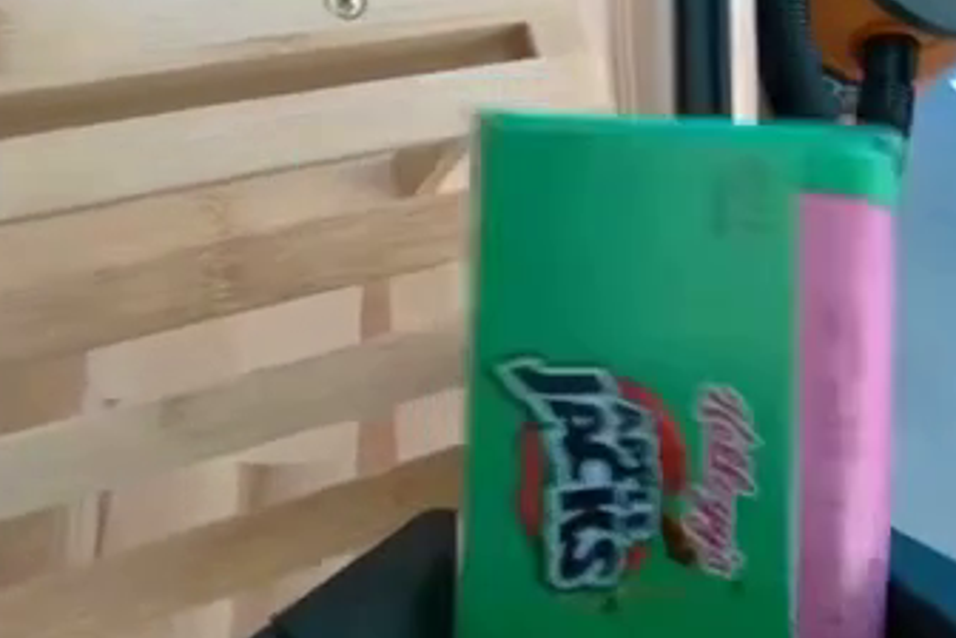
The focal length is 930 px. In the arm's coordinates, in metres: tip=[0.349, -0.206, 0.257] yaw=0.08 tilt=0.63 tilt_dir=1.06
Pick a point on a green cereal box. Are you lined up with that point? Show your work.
Green cereal box: pixel (670, 491)
Where the gripper would land if it went straight down: (655, 545)
Offset right in the image ≈ -0.013 m
Offset up in the image ≈ 0.005 m
Image right, in the arm's axes = (cos(yaw), sin(yaw)) = (cos(0.08), sin(0.08)) = (0.997, 0.080)
Image up, in the arm's axes = (-sin(yaw), cos(yaw)) = (-0.080, 0.997)
Move = offset right × image right + offset up × image up = -0.013 × (0.997, 0.080) + 0.005 × (-0.080, 0.997) = (-0.013, 0.004) m
Target = tip + move = (0.349, -0.206) + (-0.013, 0.004) = (0.336, -0.202) m
Length of the move = √((-0.013)² + 0.004²) = 0.014 m
Lined up (within 0.02 m)? 0.014 < 0.02, so yes
